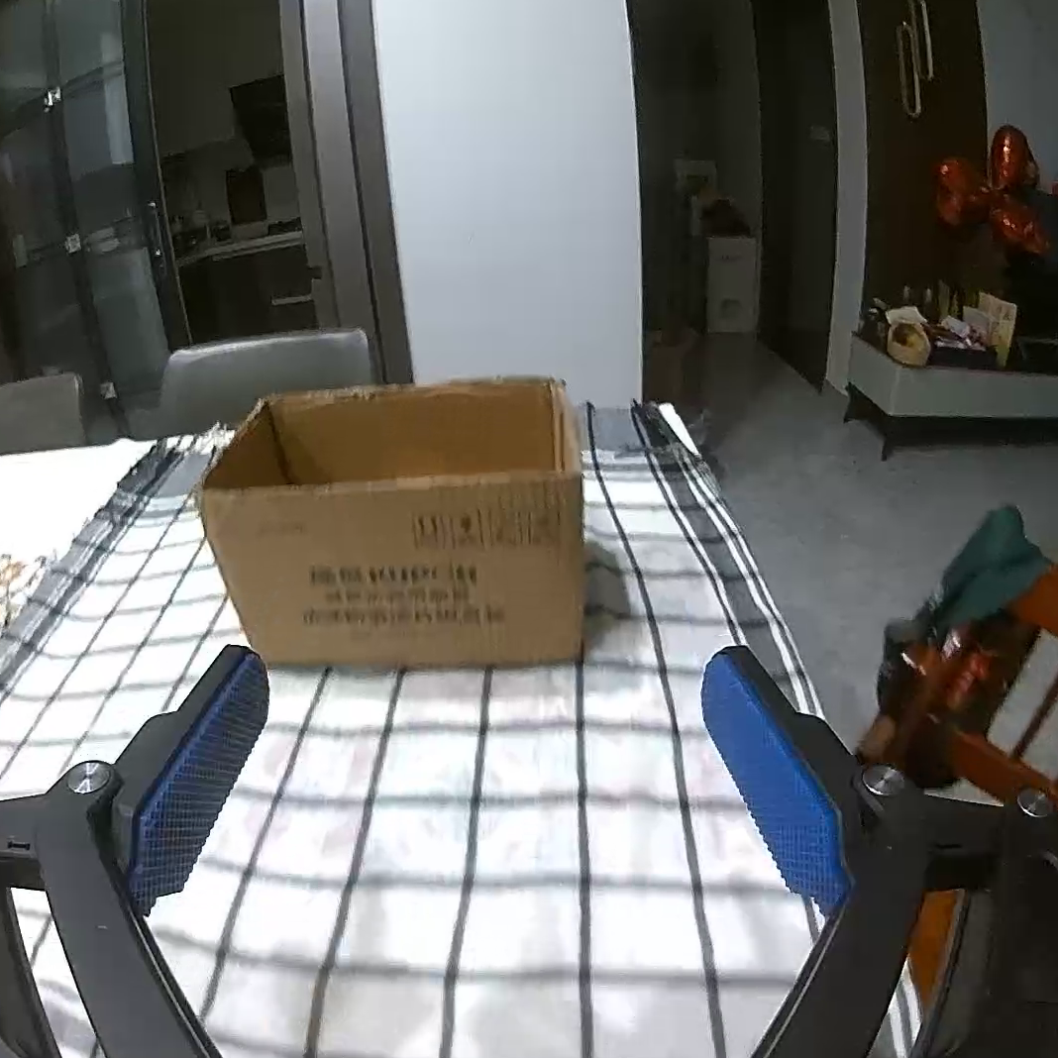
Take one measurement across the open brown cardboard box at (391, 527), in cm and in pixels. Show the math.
Real size ≈ 20.8 cm
Opposite edges: (384, 387), (399, 669)
Size in the image = √((399 − 384)² + (669 − 387)²) = 282 px
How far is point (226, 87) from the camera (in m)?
2.917
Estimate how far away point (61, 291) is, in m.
1.581
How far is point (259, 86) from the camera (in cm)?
292.6
